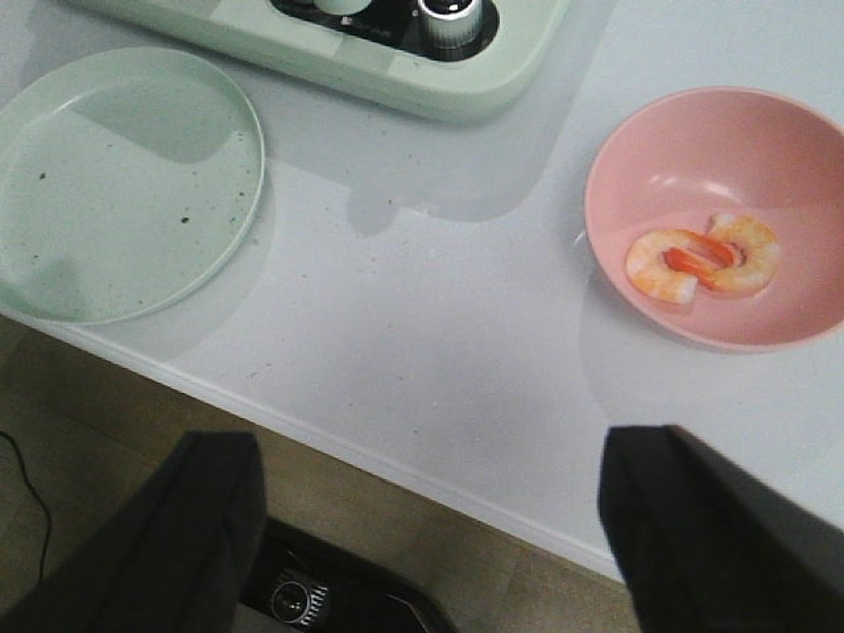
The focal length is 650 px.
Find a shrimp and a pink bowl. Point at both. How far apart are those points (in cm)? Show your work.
Shrimp: pixel (652, 276), depth ~ 33.8 cm
Pink bowl: pixel (702, 152), depth ~ 34.5 cm
Gap across the image ~ 7.1 cm
Depth gap = 34.5 - 33.8 = 0.7 cm
Total distance = sqrt(gap across the image**2 + depth gap**2) = sqrt(7.1**2 + 0.7**2) = 7.1 cm
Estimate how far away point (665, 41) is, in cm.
40.9
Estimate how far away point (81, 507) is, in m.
1.165
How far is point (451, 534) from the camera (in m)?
1.064
